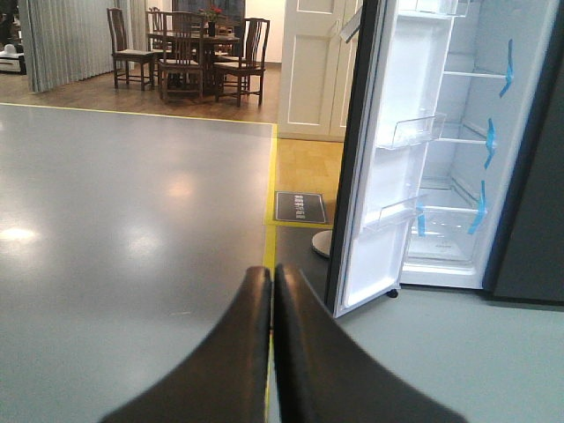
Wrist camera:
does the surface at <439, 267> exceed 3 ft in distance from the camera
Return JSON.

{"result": true}

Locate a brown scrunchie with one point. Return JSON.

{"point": null}

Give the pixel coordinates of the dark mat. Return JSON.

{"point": [300, 209]}

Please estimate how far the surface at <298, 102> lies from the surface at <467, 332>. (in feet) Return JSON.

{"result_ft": 9.4}

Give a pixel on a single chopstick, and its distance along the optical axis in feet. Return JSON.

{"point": null, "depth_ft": null}

